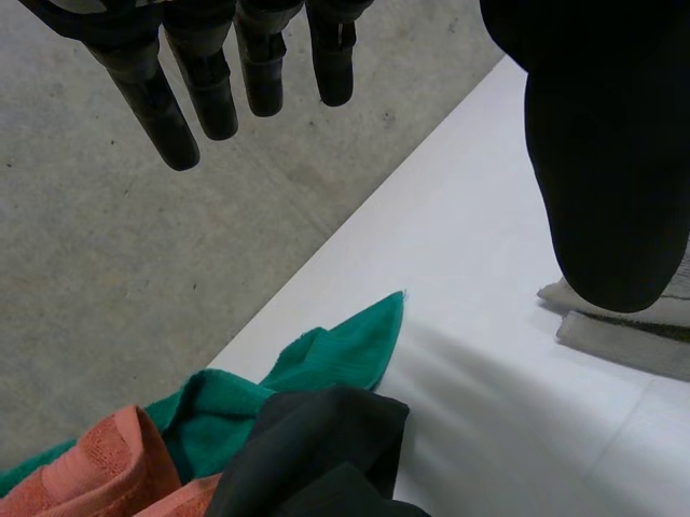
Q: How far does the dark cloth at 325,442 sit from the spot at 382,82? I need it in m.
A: Approx. 0.637 m.
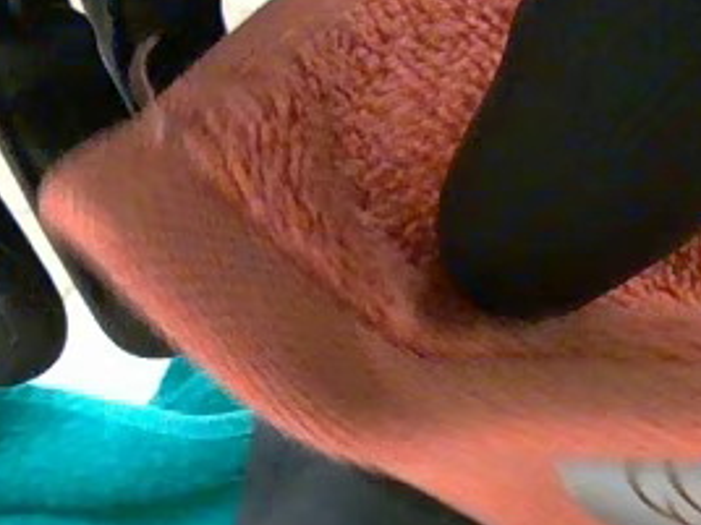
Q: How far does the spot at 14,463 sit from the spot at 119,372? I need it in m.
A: Approx. 0.164 m.
